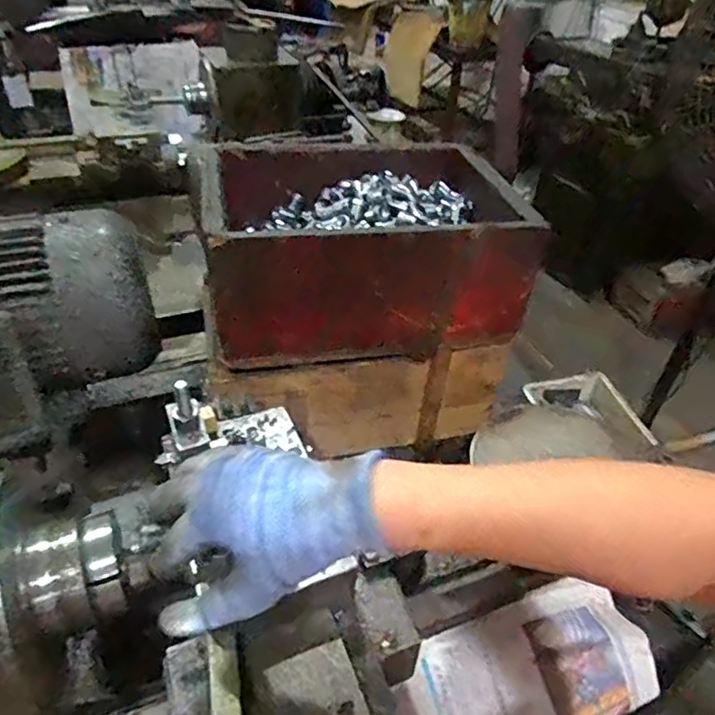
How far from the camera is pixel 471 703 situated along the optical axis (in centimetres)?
52.8

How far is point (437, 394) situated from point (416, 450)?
0.10 meters

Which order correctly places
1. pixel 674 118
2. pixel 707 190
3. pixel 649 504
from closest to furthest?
pixel 649 504
pixel 674 118
pixel 707 190

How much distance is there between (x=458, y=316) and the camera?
0.66 m

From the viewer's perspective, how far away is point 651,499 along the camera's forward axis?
0.31 m

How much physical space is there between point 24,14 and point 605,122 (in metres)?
2.29

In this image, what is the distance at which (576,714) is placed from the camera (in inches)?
21.27

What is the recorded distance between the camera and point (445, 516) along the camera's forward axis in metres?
0.31

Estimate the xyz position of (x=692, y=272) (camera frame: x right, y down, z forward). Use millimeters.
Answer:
(1369, -346, 2398)

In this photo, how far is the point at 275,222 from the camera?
0.73 m

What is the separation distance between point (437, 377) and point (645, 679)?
0.37 meters

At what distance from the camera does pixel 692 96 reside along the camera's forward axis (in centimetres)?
181.6

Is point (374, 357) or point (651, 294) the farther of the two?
point (651, 294)

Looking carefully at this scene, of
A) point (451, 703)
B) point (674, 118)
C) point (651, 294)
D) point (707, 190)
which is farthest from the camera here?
point (651, 294)

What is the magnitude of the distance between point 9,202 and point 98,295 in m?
0.74

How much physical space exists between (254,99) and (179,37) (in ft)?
5.51

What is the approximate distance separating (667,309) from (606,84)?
0.95m

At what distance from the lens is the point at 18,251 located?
1.938ft

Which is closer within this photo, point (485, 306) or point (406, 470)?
point (406, 470)

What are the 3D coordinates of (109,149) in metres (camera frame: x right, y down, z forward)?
(-0.463, -0.389, 1.097)

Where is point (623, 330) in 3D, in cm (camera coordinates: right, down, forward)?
(110.0, -11.2, 242.6)

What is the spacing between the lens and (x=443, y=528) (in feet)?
1.02

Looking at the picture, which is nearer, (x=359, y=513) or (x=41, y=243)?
(x=359, y=513)
